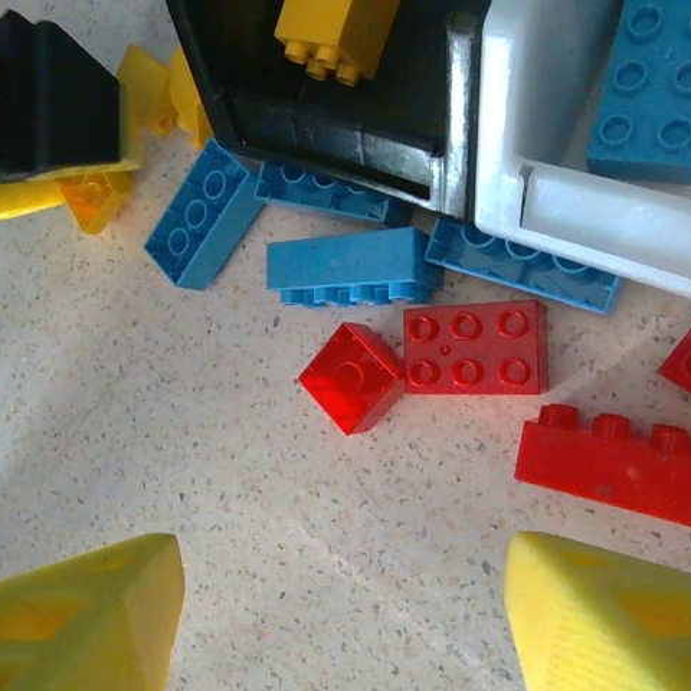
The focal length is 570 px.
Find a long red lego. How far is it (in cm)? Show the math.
Position in the image: (641, 464)
Opposite edges: (633, 512), (656, 425)
Apparent size = sqrt((656 - 633)^2 + (512 - 425)^2) = 90 px
Physical size ≈ 2.6 cm
Distance from the camera = focal length * physical size / apparent size = 570 * 2.6 / 90 = 16.5 cm
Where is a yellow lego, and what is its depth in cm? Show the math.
Position in the image: (331, 32)
Opposite edges: (282, 43), (385, 43)
Apparent size = 385 - 282 = 103 px
Physical size ≈ 4.1 cm
Distance from the camera = focal length * physical size / apparent size = 570 * 4.1 / 103 = 22.7 cm
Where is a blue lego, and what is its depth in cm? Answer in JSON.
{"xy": [662, 87], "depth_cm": 16.5}
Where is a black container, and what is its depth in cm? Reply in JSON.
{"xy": [331, 137], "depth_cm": 20.2}
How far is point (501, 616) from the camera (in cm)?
20.7
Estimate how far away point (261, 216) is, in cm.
26.8
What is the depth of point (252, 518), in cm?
26.6
